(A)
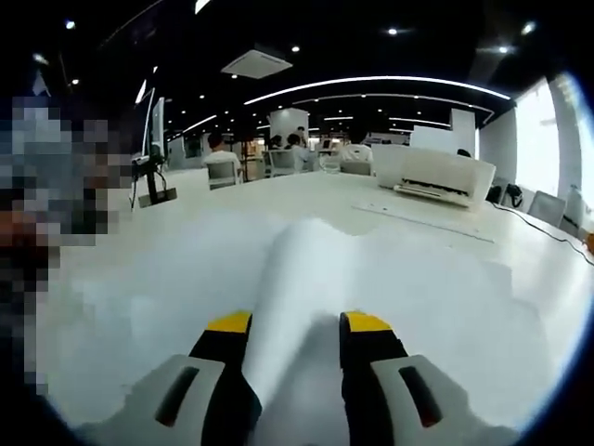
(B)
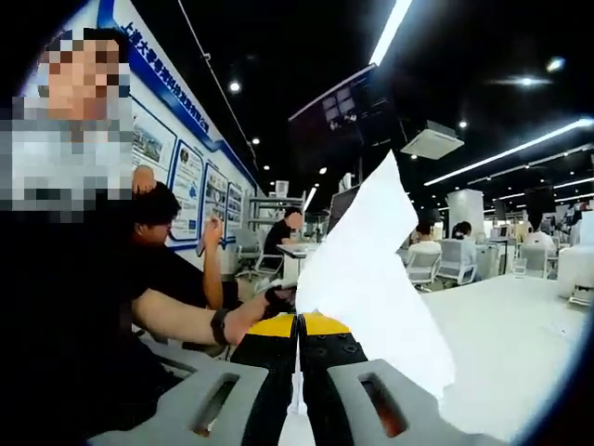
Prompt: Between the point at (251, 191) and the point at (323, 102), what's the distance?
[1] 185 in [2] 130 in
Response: [1]

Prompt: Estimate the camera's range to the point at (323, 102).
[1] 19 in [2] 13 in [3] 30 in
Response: [3]

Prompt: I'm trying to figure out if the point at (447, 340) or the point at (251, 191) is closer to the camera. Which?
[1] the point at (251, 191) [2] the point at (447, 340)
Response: [2]

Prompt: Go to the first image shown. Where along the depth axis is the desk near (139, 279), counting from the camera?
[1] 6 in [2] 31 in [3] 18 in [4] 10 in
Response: [1]

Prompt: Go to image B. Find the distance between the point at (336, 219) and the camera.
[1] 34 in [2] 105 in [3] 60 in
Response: [1]

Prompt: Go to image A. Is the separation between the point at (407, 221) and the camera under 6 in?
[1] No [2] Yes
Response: [1]

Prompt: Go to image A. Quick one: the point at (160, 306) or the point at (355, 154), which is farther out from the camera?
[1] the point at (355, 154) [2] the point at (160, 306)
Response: [1]

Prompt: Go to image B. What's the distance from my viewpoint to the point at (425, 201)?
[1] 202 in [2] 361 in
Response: [1]

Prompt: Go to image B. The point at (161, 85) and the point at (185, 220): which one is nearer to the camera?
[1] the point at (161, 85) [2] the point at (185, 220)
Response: [1]

